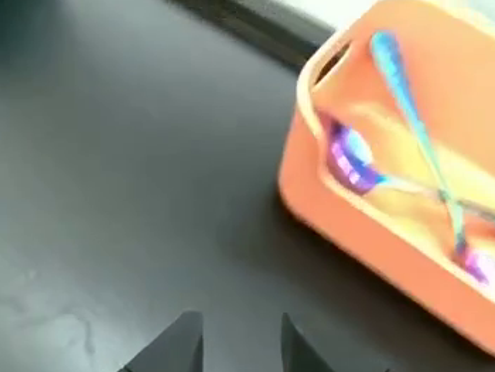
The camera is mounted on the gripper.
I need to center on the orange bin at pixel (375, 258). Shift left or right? right
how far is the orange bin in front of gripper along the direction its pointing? about 13.7 centimeters
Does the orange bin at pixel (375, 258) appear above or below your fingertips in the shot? above
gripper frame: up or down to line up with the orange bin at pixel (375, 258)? down
